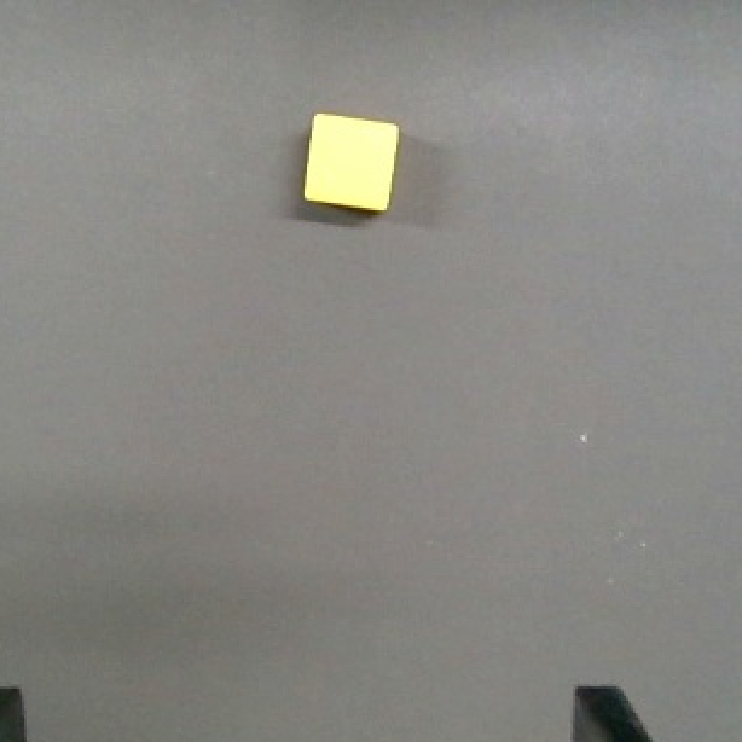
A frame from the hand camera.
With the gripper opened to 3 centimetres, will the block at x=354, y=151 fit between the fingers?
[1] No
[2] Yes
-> [1]
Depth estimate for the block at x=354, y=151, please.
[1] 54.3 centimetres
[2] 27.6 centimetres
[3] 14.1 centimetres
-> [1]
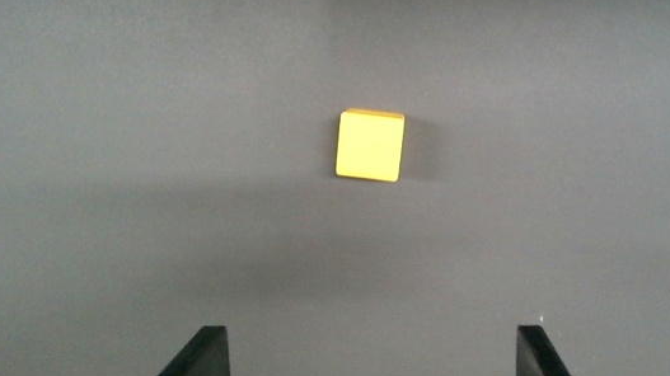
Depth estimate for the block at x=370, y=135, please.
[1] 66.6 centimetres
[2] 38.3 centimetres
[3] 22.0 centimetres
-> [2]
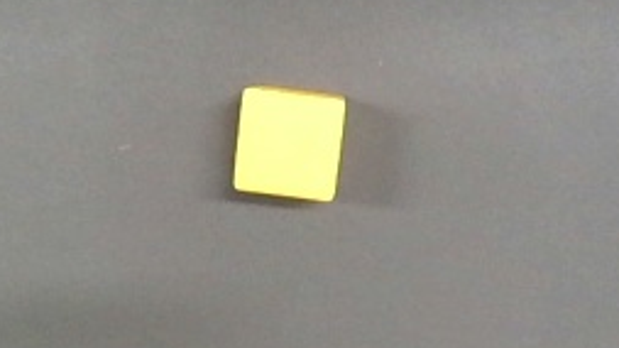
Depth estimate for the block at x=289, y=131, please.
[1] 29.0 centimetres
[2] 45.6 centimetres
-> [2]
